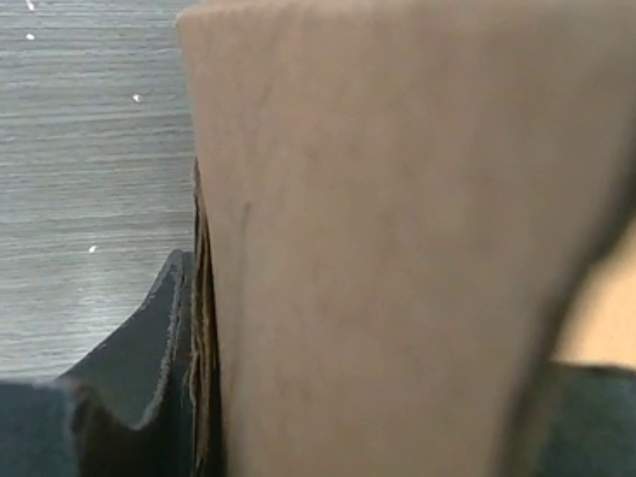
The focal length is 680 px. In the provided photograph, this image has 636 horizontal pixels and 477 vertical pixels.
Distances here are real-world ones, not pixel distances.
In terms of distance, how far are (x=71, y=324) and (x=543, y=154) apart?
282 mm

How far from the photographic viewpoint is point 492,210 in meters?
0.049

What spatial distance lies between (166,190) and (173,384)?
23.9 centimetres

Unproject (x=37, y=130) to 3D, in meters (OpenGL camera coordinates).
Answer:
(-0.127, 0.049, -0.290)

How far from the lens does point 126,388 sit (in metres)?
0.075

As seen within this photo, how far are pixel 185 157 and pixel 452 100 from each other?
0.880 feet

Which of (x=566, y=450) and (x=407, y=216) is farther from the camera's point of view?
(x=407, y=216)

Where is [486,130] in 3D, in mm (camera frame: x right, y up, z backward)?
(12, 8, -49)

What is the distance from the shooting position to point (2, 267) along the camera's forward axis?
286mm

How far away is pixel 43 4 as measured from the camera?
29.0 centimetres

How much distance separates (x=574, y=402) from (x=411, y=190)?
2.3 cm

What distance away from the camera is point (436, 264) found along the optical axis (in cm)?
5.2

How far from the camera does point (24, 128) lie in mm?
288

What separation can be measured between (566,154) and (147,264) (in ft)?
0.906

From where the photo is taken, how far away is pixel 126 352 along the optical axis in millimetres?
87

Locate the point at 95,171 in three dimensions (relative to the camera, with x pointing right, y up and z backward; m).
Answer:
(-0.101, 0.030, -0.298)

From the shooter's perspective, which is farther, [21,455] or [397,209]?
[397,209]

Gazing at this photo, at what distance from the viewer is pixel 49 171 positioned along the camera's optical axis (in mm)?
292

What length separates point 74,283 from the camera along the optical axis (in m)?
0.295
